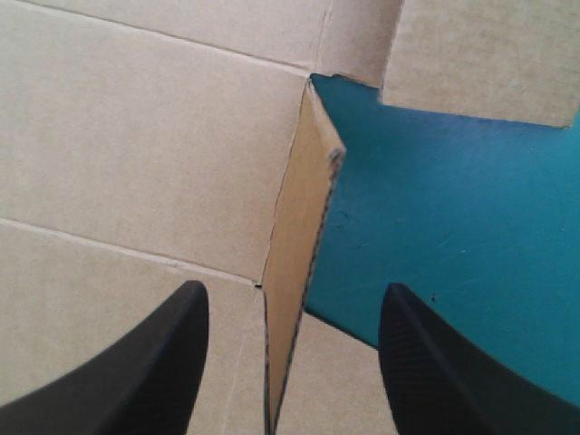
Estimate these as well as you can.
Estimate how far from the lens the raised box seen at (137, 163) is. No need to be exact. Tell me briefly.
It's about 200 mm away.
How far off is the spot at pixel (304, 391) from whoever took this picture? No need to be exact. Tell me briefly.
Around 230 mm.
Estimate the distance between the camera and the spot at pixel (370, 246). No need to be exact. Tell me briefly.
About 201 mm.
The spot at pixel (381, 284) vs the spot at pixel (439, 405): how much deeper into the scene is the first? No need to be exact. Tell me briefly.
By about 127 mm.
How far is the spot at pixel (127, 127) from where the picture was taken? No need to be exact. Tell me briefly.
Approximately 196 mm.
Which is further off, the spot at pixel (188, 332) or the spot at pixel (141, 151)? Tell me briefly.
My answer is the spot at pixel (141, 151).
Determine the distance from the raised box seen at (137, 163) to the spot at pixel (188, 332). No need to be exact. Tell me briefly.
It's about 118 mm.
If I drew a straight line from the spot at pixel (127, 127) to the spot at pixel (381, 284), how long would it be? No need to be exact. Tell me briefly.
134 mm
